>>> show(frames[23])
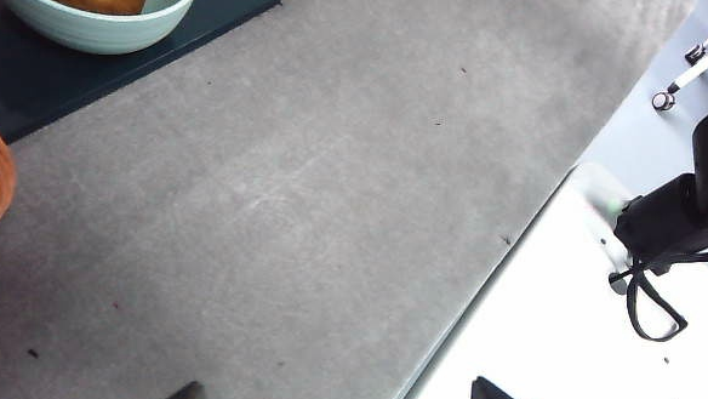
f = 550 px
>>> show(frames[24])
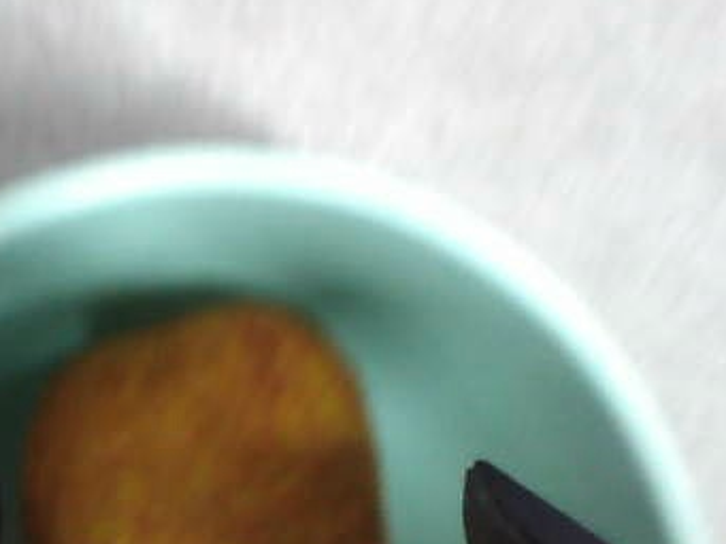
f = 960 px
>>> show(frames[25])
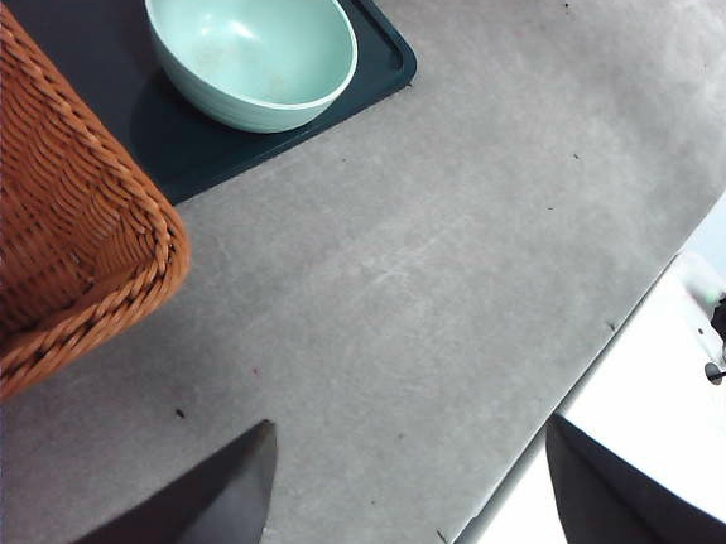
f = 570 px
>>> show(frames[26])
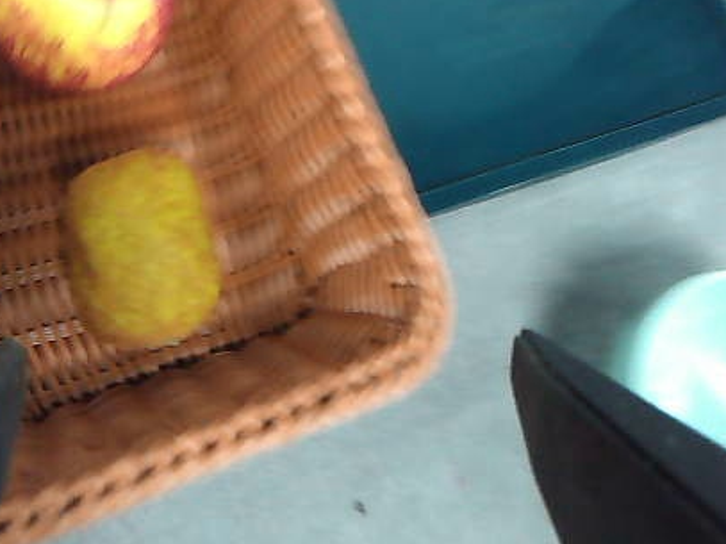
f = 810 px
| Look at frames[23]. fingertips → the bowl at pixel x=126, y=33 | 10.1 inches. |
